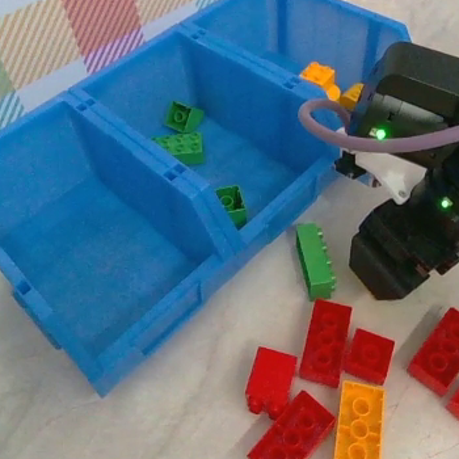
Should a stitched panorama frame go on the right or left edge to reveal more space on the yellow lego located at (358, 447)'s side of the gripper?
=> right
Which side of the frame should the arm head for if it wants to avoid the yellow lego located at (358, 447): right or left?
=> left
